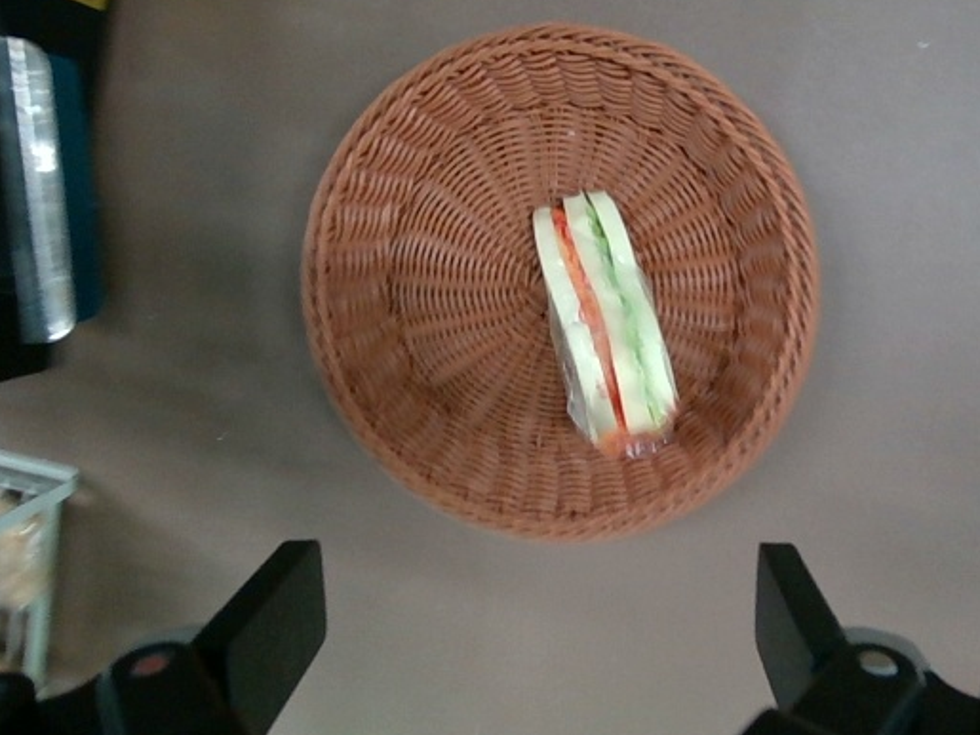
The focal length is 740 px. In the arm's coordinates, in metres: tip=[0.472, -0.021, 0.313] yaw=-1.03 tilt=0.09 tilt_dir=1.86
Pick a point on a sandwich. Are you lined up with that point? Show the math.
Sandwich: pixel (604, 324)
Spot straight below the gripper: (609, 362)
Gap right in the image ≈ -0.004 m
Gap up in the image ≈ 0.016 m
Image right, in the arm's axes = (cos(yaw), sin(yaw)) = (cos(-1.03), sin(-1.03)) = (0.515, -0.857)
Image up, in the arm's axes = (-sin(yaw), cos(yaw)) = (0.857, 0.515)
Move = gap right * image right + gap up * image up = -0.004 * (0.515, -0.857) + 0.016 * (0.857, 0.515) = (0.012, 0.012) m
Goal = tip + move = (0.472, -0.021) + (0.012, 0.012) = (0.484, -0.009) m
Length of the move = sqrt(0.012^2 + 0.012^2) = 0.017 m
Lined up (within 0.02 m)? 0.017 < 0.02, so yes
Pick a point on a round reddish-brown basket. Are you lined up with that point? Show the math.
Round reddish-brown basket: pixel (425, 250)
Spot straight below the gripper: (609, 362)
Gap right in the image ≈ -0.121 m
Gap up in the image ≈ 0.051 m
Image right, in the arm's axes = (cos(yaw), sin(yaw)) = (cos(-1.03), sin(-1.03)) = (0.515, -0.857)
Image up, in the arm's axes = (-sin(yaw), cos(yaw)) = (0.857, 0.515)
Move = gap right * image right + gap up * image up = -0.121 * (0.515, -0.857) + 0.051 * (0.857, 0.515) = (-0.019, 0.130) m
Goal = tip + move = (0.472, -0.021) + (-0.019, 0.130) = (0.453, 0.109) m
Length of the move = sqrt((-0.019)^2 + 0.130^2) = 0.131 m
Lined up (within 0.02 m)? 0.131 >= 0.02, so no
